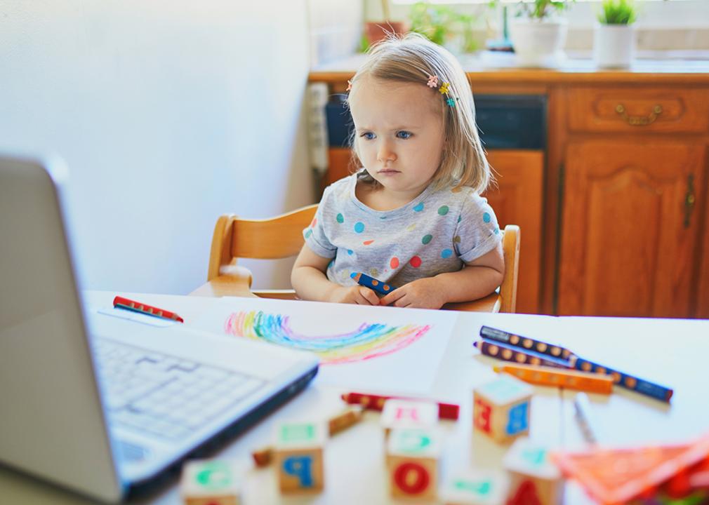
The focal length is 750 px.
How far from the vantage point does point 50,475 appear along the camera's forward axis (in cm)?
54

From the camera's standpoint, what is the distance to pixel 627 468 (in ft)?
1.58

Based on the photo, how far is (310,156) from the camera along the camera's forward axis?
232 centimetres

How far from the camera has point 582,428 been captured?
2.01ft

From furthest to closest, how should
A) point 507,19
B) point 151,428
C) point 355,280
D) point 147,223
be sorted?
1. point 507,19
2. point 147,223
3. point 355,280
4. point 151,428

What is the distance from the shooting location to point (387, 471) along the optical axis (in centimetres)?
55

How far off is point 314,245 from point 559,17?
4.90 ft

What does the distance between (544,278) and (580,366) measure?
5.09ft

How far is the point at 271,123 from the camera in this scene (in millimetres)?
1978

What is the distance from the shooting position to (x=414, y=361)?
0.75 metres

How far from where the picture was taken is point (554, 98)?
2068mm

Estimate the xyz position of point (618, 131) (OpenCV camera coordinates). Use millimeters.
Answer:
(723, -332, 2055)

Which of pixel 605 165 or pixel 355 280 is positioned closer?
pixel 355 280

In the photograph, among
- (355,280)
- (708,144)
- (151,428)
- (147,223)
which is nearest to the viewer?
(151,428)

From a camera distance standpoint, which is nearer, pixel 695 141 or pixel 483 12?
pixel 695 141

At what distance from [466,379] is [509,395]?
0.12 metres

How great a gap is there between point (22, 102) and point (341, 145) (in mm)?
1281

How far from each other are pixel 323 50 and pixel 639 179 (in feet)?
3.39

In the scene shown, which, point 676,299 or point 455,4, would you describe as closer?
point 676,299

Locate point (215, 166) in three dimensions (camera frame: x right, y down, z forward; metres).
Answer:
(-0.31, -0.19, 1.67)

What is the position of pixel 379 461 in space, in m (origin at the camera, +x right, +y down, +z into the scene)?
(0.02, 0.16, 0.57)

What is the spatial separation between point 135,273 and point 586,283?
1.36 m

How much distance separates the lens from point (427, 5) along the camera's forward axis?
2.45m
